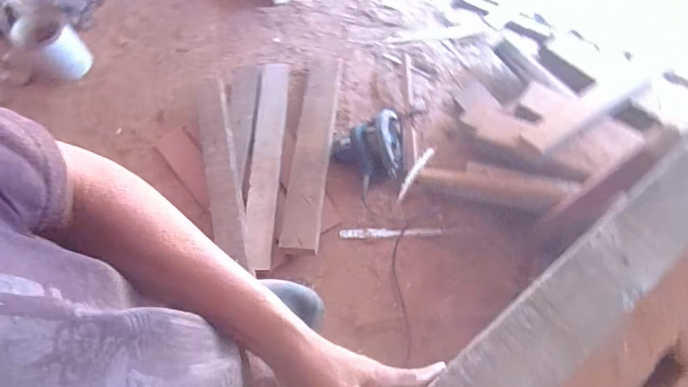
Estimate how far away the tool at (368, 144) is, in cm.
140.7
